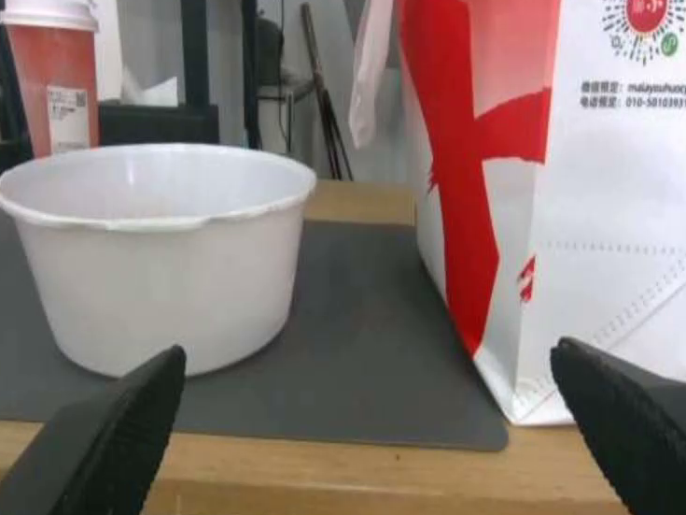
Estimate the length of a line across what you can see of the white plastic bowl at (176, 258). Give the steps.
Physical size ≈ 17.1 cm
Opposite edges: (29, 262), (296, 256)
Size in pixels = √((296 − 29)² + (262 − 256)²) = 267 px
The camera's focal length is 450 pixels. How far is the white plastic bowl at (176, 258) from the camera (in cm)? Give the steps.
Depth = focal length × physical size ÷ size in pixels = 450 × 17.1 ÷ 267 = 28.8 cm
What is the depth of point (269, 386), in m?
0.300
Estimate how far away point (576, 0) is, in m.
0.233
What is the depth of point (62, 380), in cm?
30.6
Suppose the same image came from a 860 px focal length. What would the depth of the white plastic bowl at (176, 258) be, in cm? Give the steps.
Depth = focal length × physical size ÷ size in pixels = 860 × 17.1 ÷ 267 = 55.1 cm
